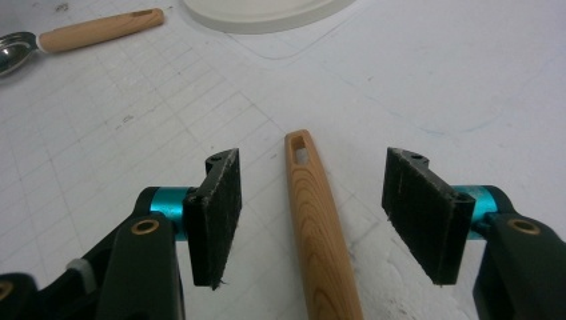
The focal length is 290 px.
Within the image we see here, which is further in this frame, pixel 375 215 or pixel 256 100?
pixel 256 100

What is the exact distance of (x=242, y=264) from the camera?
0.154 m

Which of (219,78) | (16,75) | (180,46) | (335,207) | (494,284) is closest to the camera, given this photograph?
(494,284)

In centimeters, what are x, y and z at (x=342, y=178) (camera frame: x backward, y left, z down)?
(-16.8, -3.4, 1.1)

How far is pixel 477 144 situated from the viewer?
0.536 ft

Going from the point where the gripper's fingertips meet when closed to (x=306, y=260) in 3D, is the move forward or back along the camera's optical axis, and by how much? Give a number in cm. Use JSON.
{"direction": "forward", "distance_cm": 1.9}

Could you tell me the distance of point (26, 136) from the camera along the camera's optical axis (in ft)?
0.784

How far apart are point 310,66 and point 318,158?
3.43 inches

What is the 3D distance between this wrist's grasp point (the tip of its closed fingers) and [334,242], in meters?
0.040

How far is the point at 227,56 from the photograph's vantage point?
24.3 cm

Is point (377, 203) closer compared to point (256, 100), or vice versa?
point (377, 203)

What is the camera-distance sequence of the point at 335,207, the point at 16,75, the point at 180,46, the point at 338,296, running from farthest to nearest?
the point at 16,75 > the point at 180,46 > the point at 335,207 > the point at 338,296

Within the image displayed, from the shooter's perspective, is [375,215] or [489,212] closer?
[489,212]

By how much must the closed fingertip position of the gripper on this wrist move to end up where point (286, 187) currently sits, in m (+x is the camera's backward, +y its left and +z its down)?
(-0.060, 0.007, 0.010)

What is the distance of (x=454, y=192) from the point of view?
0.231ft

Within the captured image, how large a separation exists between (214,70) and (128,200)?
0.394 ft

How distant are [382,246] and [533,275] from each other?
0.097 metres

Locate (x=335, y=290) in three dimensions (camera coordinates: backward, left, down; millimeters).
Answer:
(-122, -22, 55)

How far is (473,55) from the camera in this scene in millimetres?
196

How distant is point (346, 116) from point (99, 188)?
174mm

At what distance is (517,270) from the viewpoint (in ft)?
0.176

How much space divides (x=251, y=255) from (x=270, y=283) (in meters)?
0.018

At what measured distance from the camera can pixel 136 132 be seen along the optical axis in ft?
0.714

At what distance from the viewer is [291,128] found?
193 millimetres

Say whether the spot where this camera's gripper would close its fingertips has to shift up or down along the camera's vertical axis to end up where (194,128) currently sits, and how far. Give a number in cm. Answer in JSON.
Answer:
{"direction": "up", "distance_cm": 2.9}

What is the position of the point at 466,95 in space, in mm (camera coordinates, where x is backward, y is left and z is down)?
(-181, -115, -40)

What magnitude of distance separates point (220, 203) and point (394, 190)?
0.056m
